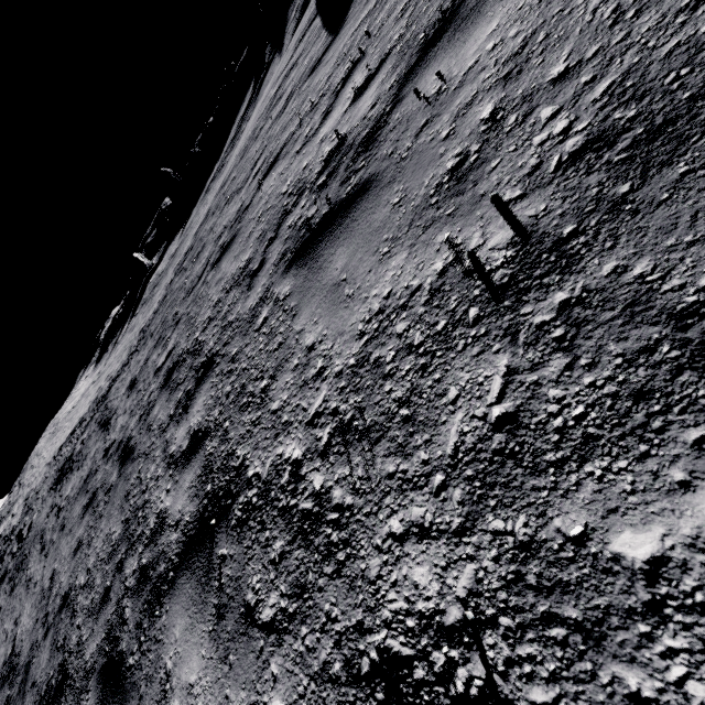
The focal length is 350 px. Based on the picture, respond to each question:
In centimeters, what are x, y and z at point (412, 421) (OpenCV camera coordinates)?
(24, 28, 142)

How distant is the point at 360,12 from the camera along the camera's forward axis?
5500mm

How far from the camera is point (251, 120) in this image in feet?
57.4

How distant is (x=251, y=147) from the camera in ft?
34.2

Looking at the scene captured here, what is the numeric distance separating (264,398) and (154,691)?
1.97 meters

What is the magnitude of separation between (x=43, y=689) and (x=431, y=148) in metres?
7.94

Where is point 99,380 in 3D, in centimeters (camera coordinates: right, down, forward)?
(-1749, 194, 2439)

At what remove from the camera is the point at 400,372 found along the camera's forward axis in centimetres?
158

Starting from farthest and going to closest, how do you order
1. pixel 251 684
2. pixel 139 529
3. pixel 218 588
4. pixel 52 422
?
pixel 52 422
pixel 139 529
pixel 218 588
pixel 251 684

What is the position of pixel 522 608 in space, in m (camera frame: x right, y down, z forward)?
(0.43, 0.65, 0.90)

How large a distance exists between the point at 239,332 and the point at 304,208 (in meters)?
1.46

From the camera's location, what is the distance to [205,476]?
2.99 meters

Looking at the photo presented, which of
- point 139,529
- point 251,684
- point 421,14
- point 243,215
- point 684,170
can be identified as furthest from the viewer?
point 243,215

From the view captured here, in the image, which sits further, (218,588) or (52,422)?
(52,422)

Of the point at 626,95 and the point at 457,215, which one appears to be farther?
the point at 457,215

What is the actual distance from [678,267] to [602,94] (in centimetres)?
83

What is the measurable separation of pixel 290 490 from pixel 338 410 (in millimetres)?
527

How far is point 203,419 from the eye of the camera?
3650 mm

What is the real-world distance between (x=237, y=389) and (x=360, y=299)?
5.48 ft

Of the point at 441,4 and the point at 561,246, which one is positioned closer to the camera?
the point at 561,246

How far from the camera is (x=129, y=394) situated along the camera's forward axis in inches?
383

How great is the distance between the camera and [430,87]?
96.1 inches

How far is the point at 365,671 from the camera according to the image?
1174mm
